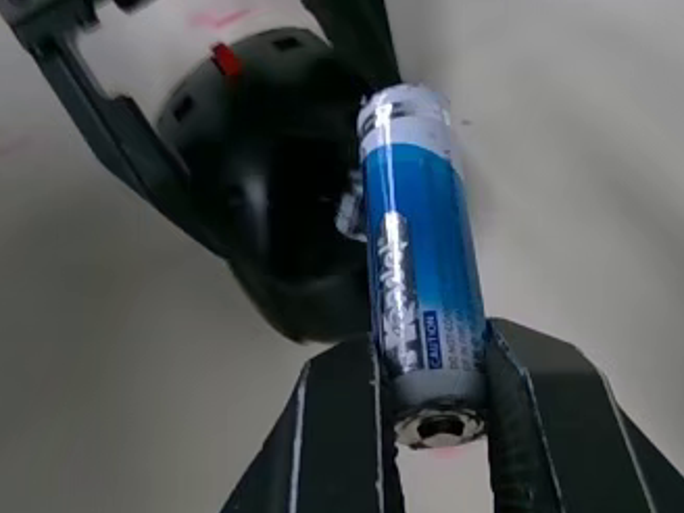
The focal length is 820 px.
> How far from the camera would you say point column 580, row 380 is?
7.9 centimetres
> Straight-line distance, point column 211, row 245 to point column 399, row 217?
12.1 centimetres
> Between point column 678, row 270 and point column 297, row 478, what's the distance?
15.9 centimetres
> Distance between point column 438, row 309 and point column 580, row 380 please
1.9 centimetres
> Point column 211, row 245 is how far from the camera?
21.4 centimetres
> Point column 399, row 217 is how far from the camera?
10.0 centimetres
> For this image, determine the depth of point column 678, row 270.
19.9 centimetres
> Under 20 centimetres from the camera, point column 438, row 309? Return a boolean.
True
